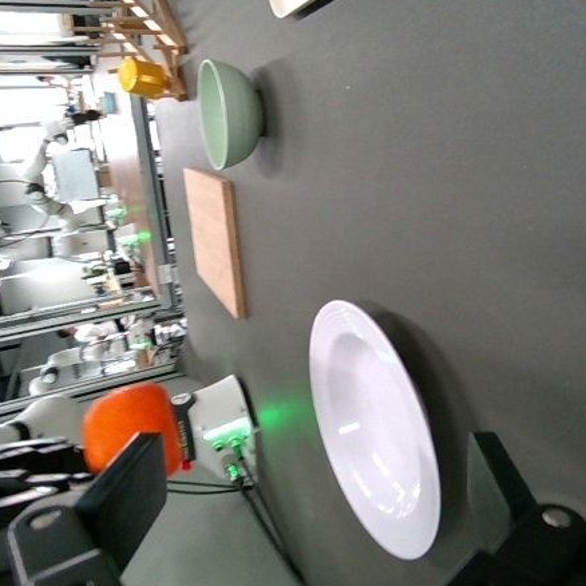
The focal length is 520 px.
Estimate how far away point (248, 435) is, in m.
0.99
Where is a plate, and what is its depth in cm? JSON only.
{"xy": [369, 427], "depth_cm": 49.3}
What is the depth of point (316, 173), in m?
0.53
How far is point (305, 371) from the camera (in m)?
0.67
